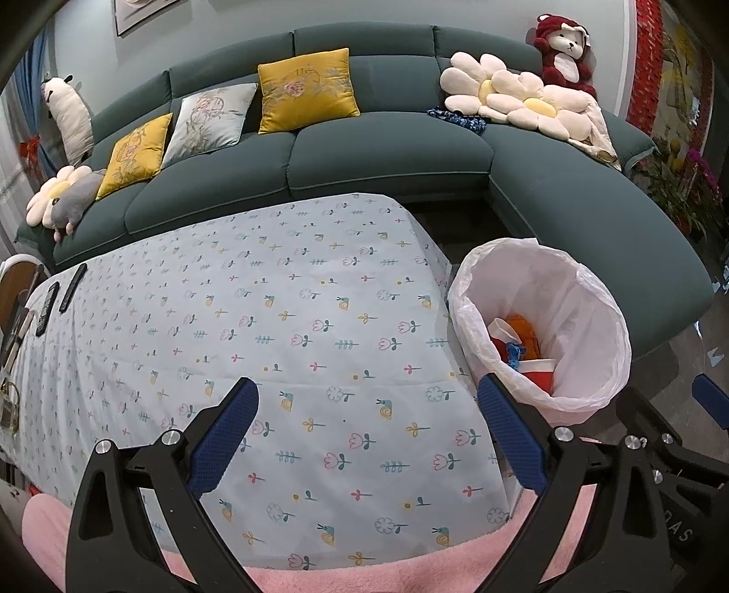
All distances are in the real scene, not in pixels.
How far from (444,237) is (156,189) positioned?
1.176m

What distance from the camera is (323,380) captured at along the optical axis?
0.898 feet

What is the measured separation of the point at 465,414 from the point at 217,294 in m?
0.350

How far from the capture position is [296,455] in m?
0.223

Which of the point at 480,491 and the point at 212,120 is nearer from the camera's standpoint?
the point at 480,491

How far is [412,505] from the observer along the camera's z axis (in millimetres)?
190

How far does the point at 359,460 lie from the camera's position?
0.220m

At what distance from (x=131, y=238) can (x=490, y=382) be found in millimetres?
1229

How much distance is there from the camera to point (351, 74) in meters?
0.996

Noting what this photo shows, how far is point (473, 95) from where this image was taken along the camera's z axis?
1.026 m

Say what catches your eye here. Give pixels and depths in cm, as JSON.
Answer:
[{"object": "green sofa", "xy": [388, 150], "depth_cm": 80.0}, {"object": "flowered tablecloth", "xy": [273, 319], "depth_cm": 32.8}]

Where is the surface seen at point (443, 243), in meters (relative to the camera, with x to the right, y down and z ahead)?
(0.307, -0.208, 1.067)

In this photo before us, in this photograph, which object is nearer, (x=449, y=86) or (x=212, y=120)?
(x=212, y=120)

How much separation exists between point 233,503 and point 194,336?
0.214 metres

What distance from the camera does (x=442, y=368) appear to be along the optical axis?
270 millimetres

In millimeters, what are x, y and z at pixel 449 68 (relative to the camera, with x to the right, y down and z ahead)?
(402, -1087, 969)

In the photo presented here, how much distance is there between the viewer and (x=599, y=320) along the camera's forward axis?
0.961 ft

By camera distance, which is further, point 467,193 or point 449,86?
point 449,86
